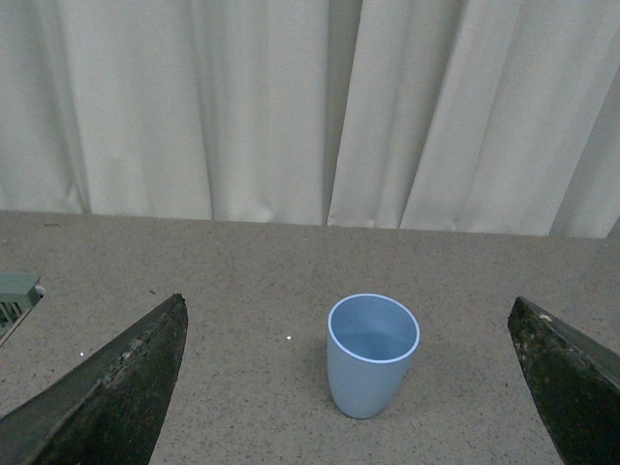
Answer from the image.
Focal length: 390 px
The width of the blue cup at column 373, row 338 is 69 mm.
